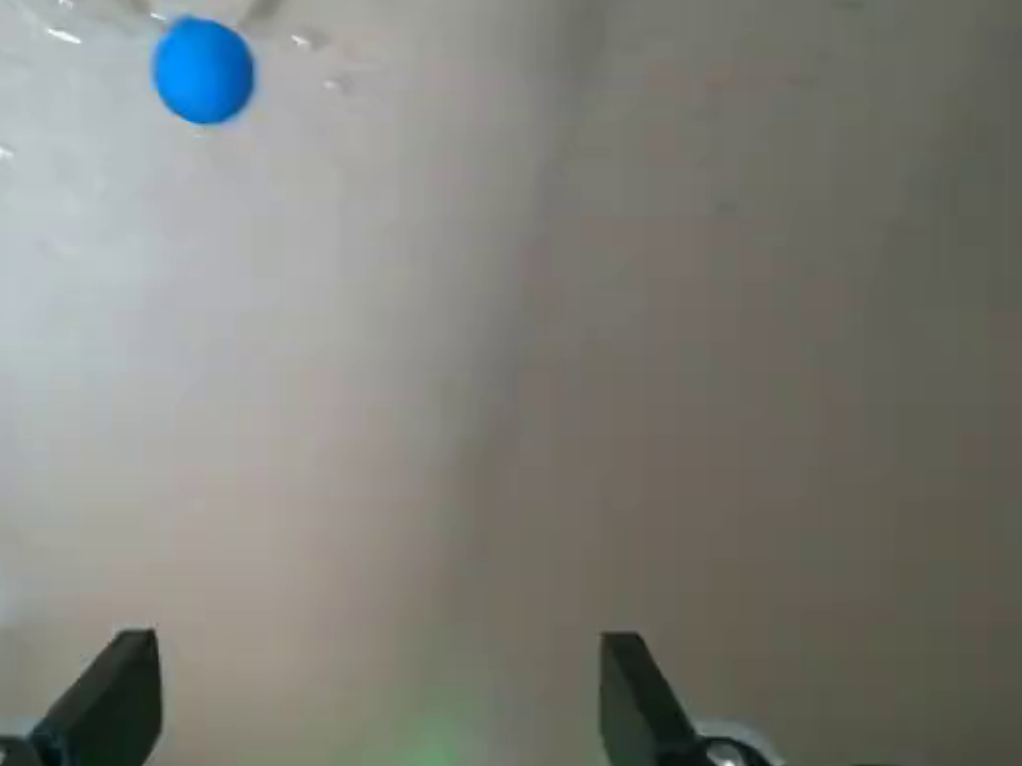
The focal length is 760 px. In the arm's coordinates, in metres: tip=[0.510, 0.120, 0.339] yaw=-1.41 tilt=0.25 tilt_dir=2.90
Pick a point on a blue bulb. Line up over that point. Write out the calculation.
Blue bulb: pixel (204, 67)
Going straight down, the gripper lands at: (469, 279)
Gap right in the image ≈ -0.080 m
Gap up in the image ≈ 0.115 m
Image right, in the arm's axes = (cos(yaw), sin(yaw)) = (cos(-1.41), sin(-1.41)) = (0.160, -0.987)
Image up, in the arm's axes = (-sin(yaw), cos(yaw)) = (0.987, 0.160)
Move = gap right × image right + gap up × image up = -0.080 × (0.160, -0.987) + 0.115 × (0.987, 0.160) = (0.101, 0.097) m
Goal = tip + move = (0.510, 0.120) + (0.101, 0.097) = (0.611, 0.217) m
Distance to move = √(0.101² + 0.097²) = 0.140 m
Lined up before the move (within 0.02 m)? 0.140 ≥ 0.02, so no
